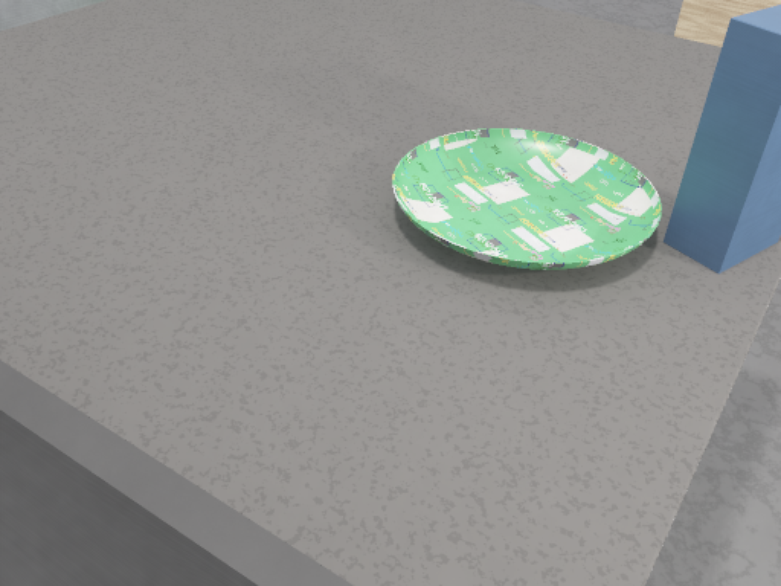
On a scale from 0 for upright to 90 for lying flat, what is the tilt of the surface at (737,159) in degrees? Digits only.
0
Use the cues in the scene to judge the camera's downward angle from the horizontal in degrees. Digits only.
37
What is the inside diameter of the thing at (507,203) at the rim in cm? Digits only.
26.0
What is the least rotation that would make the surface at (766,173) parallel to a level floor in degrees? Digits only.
90
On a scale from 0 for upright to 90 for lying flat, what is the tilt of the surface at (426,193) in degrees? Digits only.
67
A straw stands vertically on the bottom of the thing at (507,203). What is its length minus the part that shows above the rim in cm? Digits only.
2.9
